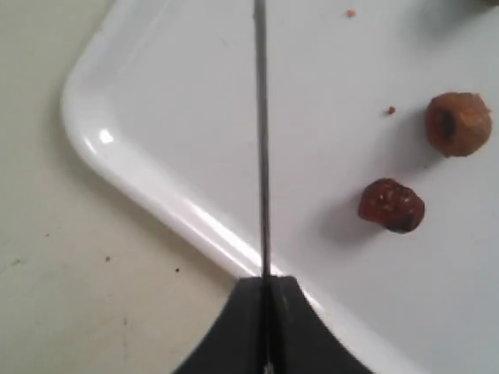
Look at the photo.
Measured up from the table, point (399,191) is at 1.8 centimeters.
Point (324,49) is 0.0 centimeters above the table.
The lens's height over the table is 19.5 centimeters.
